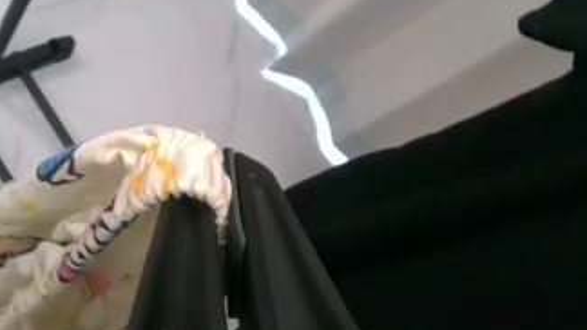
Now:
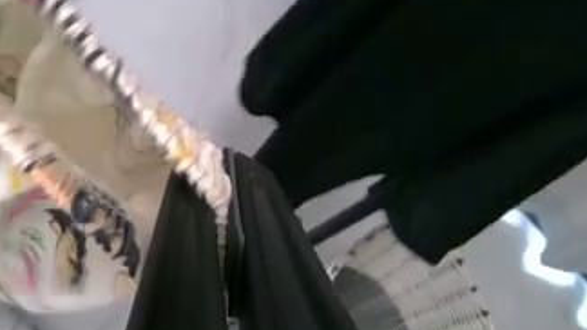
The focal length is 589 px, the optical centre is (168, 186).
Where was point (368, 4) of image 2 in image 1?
[438, 216]
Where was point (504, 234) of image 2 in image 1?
out of view
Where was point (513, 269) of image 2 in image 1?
out of view
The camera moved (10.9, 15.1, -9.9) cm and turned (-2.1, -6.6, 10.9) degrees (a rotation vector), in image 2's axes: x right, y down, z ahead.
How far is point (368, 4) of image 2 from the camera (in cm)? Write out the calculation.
In image 1: (438, 216)
Lens distortion: small
Without the rotation = (438, 216) rotated by (2.1, 6.6, -10.9) degrees = (524, 134)
Parallax in x = 524 - 368 = 156 px
Pixels from centre = 524 - 168 = 356 px
Depth = (focal length * move right - pixels from centre * move ahead) / parallax = (589 * 10.9 - 356 * (-9.9)) / 156 = (6420.1 - (-3524.4)) / 156 = 9944.5 / 156 = 63.7 cm
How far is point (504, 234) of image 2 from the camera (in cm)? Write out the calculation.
In image 1: out of view, so can't triangulate
Depth by eye ~ 144.3 cm
